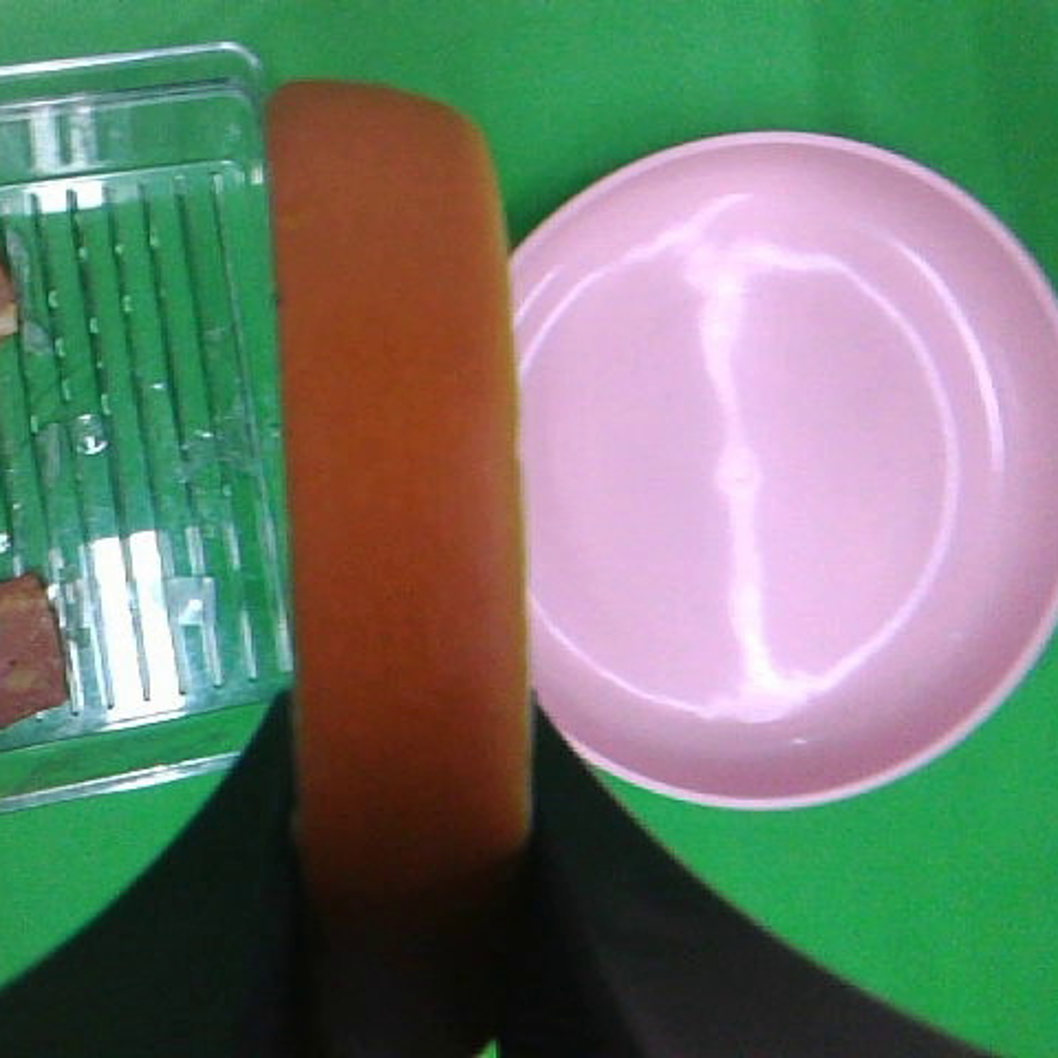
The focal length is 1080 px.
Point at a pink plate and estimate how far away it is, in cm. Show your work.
Position in the image: (810, 441)
Edge pixels: (793, 136), (826, 798)
Size in pixels = sqrt((826 - 793)^2 + (798 - 136)^2) = 663 px
Physical size ≈ 20.3 cm
Depth = focal length * physical size / size in pixels = 1080 * 20.3 / 663 = 33.1 cm
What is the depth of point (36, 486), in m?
0.341
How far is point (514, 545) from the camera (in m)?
0.076
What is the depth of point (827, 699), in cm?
36.1
